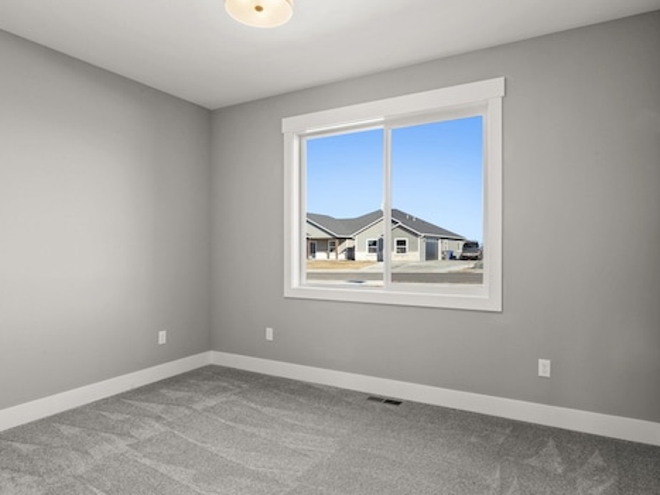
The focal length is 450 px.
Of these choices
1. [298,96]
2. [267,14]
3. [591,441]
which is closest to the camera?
[267,14]

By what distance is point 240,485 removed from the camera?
2.26 metres

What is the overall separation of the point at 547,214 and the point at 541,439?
55.8 inches

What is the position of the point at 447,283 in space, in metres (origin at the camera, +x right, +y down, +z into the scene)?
(0.92, 0.28, 3.49)

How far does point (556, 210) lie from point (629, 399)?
1236 millimetres

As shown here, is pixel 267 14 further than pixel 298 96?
No

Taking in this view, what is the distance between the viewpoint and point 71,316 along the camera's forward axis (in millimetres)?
3343

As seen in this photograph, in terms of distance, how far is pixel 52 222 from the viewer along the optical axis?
3.21 m

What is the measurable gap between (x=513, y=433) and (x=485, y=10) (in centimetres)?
261

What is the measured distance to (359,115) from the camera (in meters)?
3.69

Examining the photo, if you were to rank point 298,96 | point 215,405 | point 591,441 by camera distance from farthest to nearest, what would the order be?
point 298,96, point 215,405, point 591,441

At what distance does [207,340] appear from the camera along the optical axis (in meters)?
4.52

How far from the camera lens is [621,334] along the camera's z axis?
2735 mm

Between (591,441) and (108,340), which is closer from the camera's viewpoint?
(591,441)

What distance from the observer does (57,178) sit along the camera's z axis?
324cm

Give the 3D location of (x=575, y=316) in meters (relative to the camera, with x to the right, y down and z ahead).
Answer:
(1.59, 0.44, 2.87)

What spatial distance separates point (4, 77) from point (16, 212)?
88 centimetres

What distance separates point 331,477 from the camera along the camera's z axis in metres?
2.34

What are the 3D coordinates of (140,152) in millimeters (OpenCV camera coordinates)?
(-1624, -821, 3851)

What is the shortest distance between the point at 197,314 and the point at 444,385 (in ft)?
7.99

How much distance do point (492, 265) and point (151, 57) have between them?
291cm

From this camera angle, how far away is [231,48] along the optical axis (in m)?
3.17

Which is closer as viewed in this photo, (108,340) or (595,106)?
(595,106)
